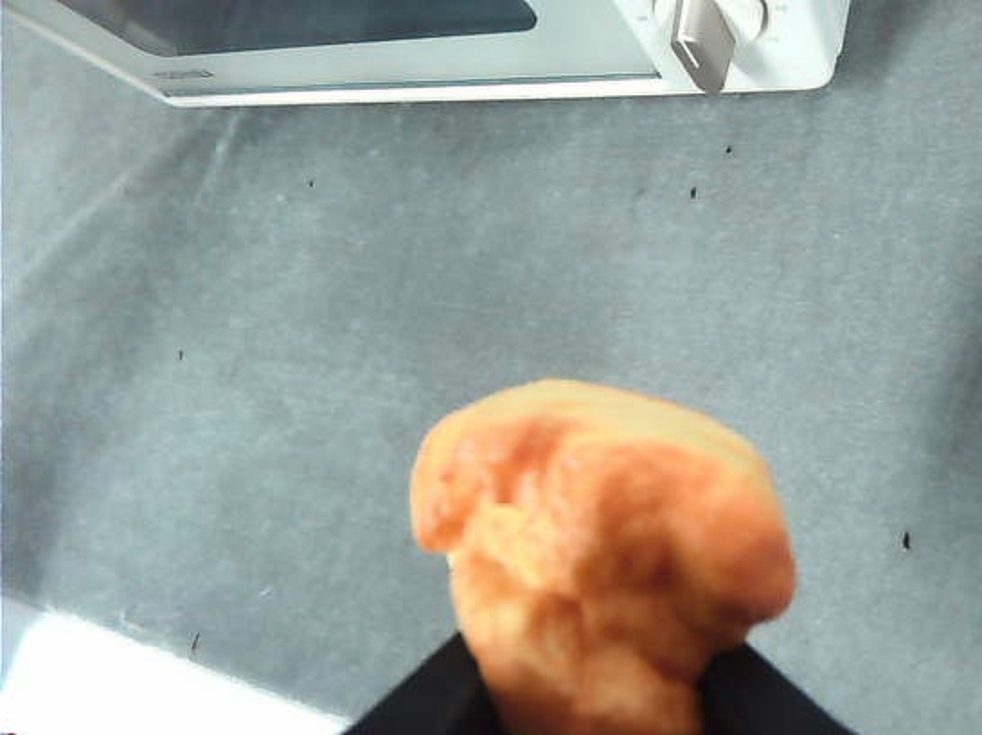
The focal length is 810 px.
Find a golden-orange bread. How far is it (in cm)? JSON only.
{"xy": [601, 540], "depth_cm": 8.6}
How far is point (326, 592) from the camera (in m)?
0.39
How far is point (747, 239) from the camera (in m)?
0.33
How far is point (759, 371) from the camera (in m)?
0.32
